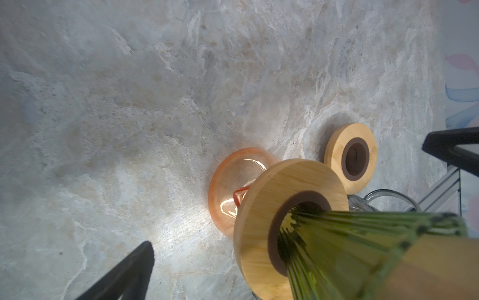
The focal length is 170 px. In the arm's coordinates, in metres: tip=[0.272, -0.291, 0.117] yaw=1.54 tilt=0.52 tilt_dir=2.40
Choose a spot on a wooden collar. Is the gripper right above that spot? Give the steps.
Wooden collar: pixel (261, 207)
Spot straight below the gripper: (201, 194)
Error right in the image: about 0.021 m
Error up in the image: about 0.018 m, after correcting for the viewing angle (in raw pixels, the point is below the landing spot)
Image right, in the arm's axes = (cos(yaw), sin(yaw)) = (cos(1.54), sin(1.54)) = (0.031, 1.000)
Image up, in the arm's axes = (-sin(yaw), cos(yaw)) = (-1.000, 0.031)
Move = error right * image right + error up * image up = 0.021 * (0.031, 1.000) + 0.018 * (-1.000, 0.031) = (-0.017, 0.022) m
Target = tip + move = (0.272, -0.291) + (-0.017, 0.022) = (0.255, -0.269) m
Distance to move = sqrt((-0.017)^2 + 0.022^2) = 0.028 m
Lined up (within 0.02 m)? 0.028 >= 0.02, so no
